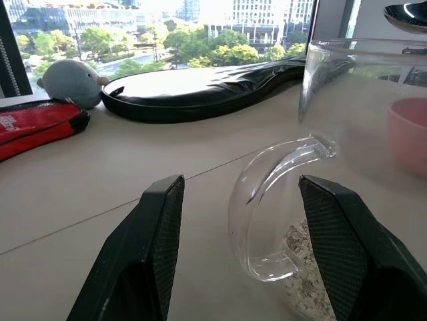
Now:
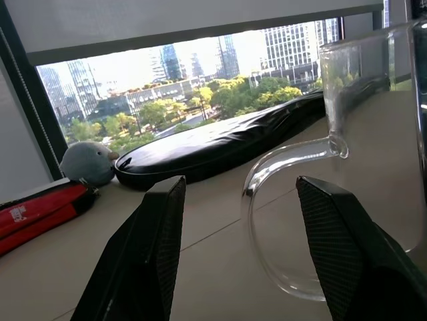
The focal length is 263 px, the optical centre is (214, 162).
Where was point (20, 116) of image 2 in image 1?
out of view
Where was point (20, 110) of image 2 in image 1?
out of view
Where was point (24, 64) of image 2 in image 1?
out of view
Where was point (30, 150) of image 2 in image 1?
out of view
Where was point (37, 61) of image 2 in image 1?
out of view
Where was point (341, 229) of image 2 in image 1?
on the gripper
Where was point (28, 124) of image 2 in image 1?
out of view
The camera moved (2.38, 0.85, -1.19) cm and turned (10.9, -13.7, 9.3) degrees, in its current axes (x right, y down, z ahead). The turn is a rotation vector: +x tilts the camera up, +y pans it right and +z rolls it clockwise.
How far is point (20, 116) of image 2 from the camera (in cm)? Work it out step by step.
Same point in image 1: out of view, so can't triangulate
Estimated depth: about 49.4 cm
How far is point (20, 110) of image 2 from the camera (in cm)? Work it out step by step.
Same point in image 1: out of view, so can't triangulate
Estimated depth: about 49.9 cm
